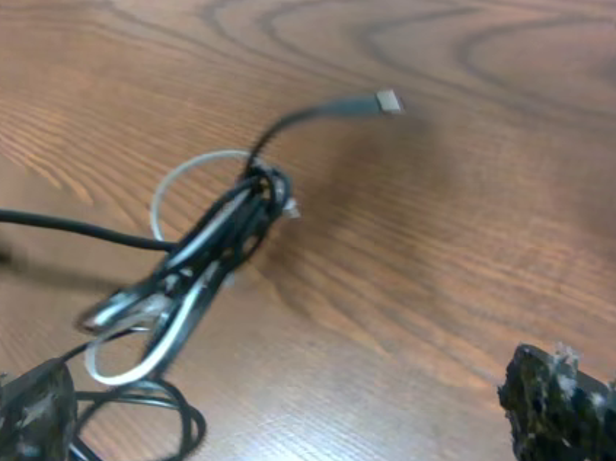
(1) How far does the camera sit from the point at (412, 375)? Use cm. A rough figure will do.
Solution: About 32 centimeters.
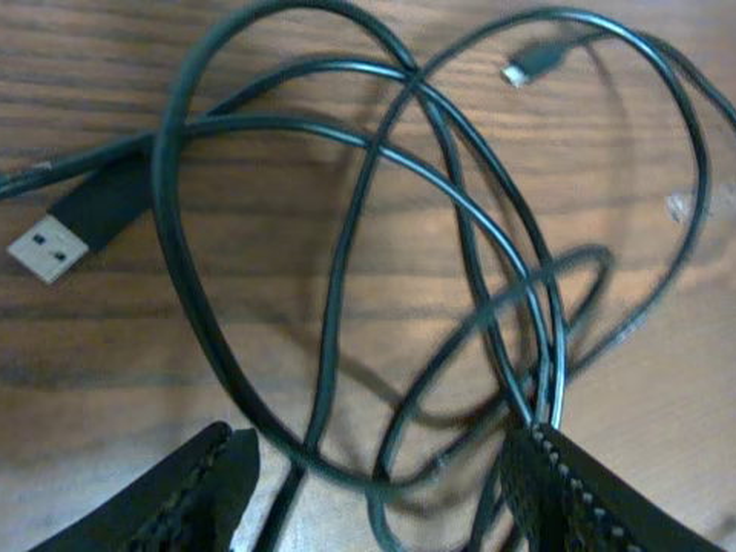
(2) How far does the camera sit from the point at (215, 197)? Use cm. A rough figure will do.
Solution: About 15 centimeters.
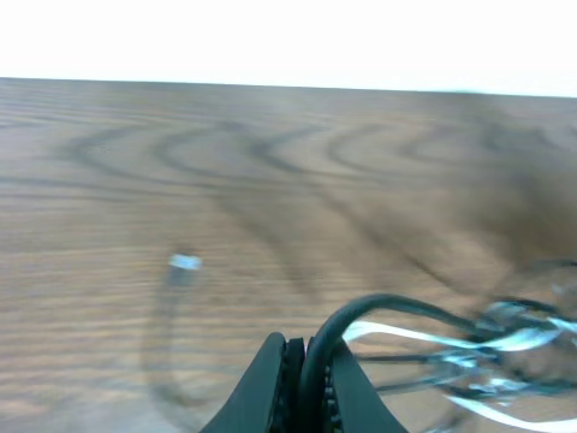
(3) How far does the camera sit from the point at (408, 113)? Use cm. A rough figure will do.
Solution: About 54 centimeters.
